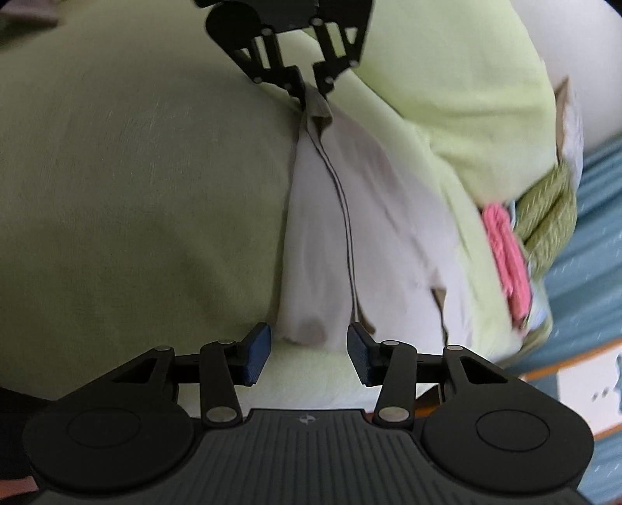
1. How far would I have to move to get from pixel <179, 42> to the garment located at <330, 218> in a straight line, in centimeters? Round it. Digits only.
20
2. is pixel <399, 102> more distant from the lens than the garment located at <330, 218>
Yes
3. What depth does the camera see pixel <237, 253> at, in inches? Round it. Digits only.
6
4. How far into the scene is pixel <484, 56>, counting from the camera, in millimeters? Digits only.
439
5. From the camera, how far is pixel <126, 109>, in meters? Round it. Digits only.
0.13
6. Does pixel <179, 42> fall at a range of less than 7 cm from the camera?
No
